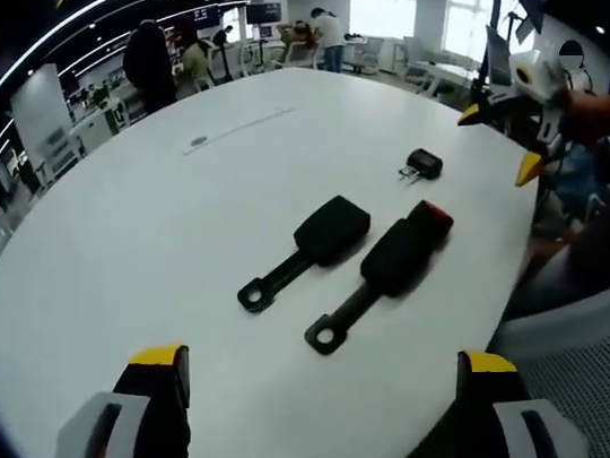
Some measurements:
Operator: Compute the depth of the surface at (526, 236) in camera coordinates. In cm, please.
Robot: approx. 24.4 centimeters
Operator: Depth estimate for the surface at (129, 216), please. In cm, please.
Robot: approx. 31.2 centimeters
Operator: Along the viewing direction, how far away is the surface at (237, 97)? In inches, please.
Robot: approx. 25.0 inches
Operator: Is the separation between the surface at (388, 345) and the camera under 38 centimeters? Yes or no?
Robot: yes
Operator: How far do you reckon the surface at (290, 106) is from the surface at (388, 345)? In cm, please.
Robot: approx. 54.9 centimeters
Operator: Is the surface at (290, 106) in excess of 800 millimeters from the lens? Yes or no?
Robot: no
